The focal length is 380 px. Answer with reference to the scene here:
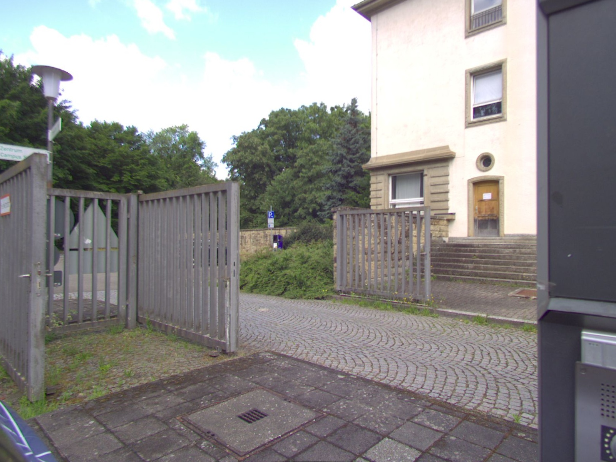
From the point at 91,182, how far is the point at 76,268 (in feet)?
161

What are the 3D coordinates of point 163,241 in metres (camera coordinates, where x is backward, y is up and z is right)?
(-6.00, -0.16, -2.24)

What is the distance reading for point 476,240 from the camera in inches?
561

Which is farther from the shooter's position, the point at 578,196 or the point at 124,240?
the point at 578,196

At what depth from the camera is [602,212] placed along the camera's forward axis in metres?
11.9

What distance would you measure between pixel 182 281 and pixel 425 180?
12788 millimetres

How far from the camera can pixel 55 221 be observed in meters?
44.4

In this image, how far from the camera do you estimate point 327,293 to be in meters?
10.6

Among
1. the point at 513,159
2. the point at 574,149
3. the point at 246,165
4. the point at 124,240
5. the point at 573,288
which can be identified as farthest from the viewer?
the point at 246,165

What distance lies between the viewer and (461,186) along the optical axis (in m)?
15.1

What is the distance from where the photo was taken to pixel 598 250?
409 inches

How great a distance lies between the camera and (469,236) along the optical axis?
14.8 m

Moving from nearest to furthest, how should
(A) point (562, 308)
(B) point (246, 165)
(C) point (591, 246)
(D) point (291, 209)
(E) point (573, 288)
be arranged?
(A) point (562, 308), (E) point (573, 288), (C) point (591, 246), (D) point (291, 209), (B) point (246, 165)

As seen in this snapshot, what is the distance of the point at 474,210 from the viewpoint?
14797 millimetres

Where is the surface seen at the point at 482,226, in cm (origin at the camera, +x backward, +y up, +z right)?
(-1467, 18, 675)

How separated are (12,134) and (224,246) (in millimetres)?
43969

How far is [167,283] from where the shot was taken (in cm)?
588

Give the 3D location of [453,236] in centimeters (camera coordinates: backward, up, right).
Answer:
(-1530, -22, 584)

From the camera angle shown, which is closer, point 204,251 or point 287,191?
point 204,251

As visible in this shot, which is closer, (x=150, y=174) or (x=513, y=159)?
(x=513, y=159)

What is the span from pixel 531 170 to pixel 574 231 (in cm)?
244

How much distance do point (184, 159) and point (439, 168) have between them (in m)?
63.8

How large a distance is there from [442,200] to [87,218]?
13.1 m
